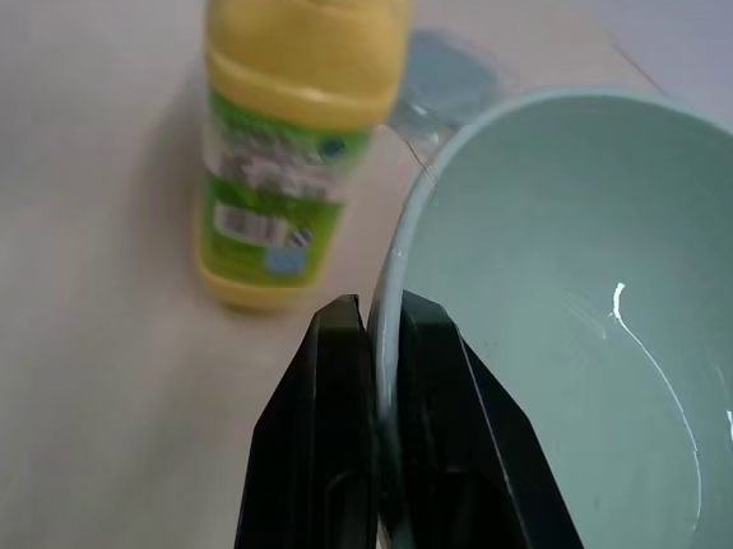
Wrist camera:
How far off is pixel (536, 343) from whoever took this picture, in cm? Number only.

13.4

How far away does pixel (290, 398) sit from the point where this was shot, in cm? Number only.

6.5

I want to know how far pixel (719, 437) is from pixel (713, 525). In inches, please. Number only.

0.9

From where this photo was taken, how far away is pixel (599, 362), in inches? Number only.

5.5

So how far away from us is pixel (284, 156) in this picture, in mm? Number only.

157

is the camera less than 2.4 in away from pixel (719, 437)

no

